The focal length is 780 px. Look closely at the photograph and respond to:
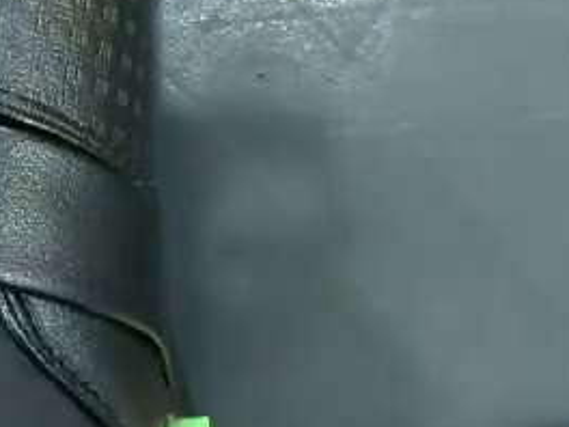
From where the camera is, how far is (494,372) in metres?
0.23

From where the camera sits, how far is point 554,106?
22.1 cm

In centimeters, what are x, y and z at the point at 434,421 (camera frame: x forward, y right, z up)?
(23.3, 4.7, -6.3)

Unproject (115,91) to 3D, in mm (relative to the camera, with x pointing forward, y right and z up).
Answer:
(114, -25, 18)

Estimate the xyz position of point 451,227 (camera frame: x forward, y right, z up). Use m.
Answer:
(0.225, 0.049, -0.004)

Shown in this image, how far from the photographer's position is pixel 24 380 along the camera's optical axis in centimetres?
9.4

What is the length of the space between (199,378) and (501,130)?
0.373 feet

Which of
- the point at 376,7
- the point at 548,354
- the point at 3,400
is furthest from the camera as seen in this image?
the point at 548,354

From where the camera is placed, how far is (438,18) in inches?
8.45

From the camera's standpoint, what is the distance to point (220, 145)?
0.22 m

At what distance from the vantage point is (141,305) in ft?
0.37

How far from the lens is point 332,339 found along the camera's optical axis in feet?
0.74

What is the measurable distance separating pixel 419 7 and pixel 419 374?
0.349 ft

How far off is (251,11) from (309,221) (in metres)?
0.06

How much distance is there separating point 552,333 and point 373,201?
0.233ft

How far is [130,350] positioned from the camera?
0.11 m

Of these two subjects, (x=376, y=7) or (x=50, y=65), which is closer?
(x=50, y=65)

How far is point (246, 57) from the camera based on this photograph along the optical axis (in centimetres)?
21.3

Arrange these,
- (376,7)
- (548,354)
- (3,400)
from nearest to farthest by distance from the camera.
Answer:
(3,400) → (376,7) → (548,354)

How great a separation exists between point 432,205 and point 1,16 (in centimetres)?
14.8

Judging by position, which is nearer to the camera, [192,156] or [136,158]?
[136,158]
